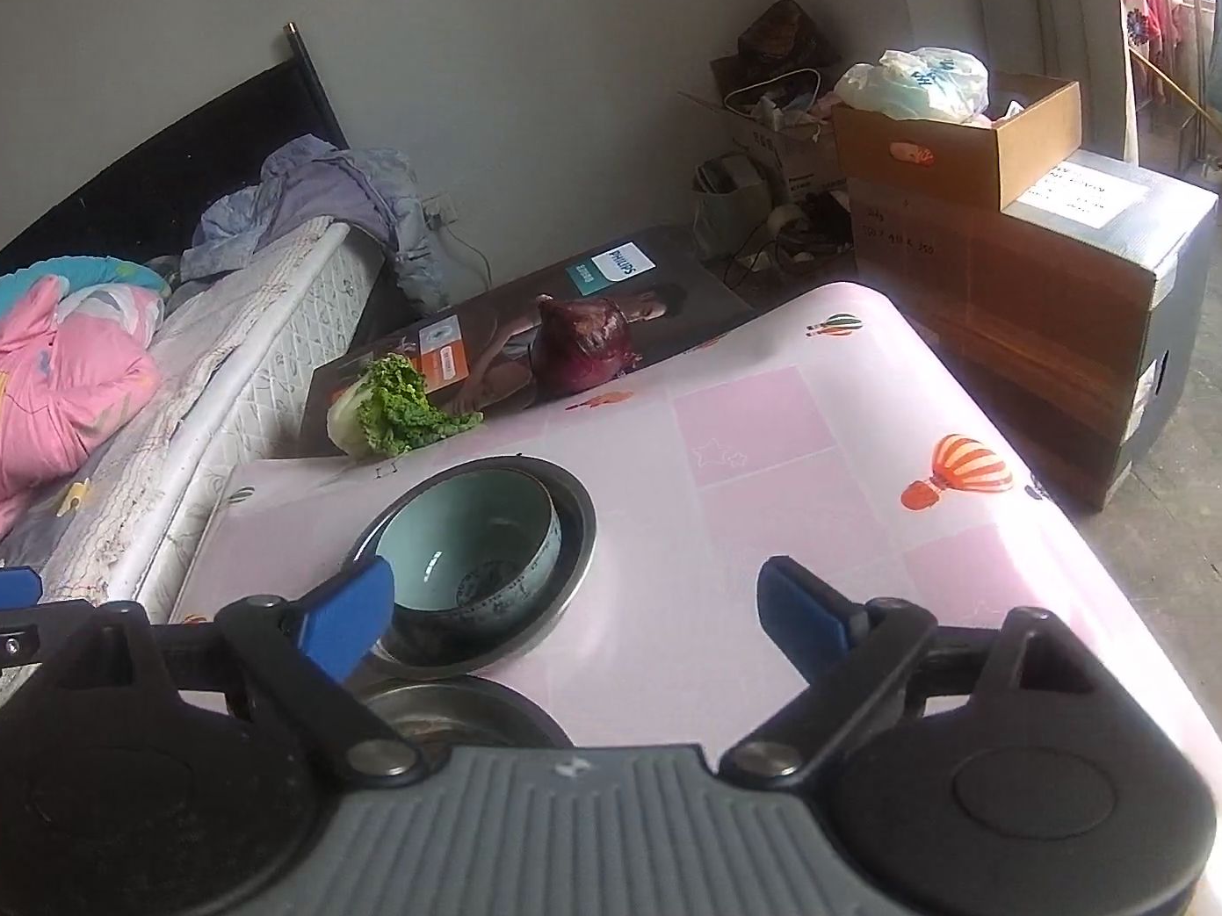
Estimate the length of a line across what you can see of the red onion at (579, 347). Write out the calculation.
True span ~ 9.7 cm
Opposite edges: (531, 347), (632, 347)
Span in pixels = 632 - 531 = 101 px
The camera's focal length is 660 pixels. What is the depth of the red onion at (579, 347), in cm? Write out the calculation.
Distance = focal length * true span / span in pixels = 660 * 9.7 / 101 = 63.4 cm
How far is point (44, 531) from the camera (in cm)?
63.0
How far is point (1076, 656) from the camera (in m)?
0.069
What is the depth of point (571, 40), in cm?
151.7
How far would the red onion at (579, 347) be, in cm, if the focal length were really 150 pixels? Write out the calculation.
Distance = focal length * true span / span in pixels = 150 * 9.7 / 101 = 14.4 cm
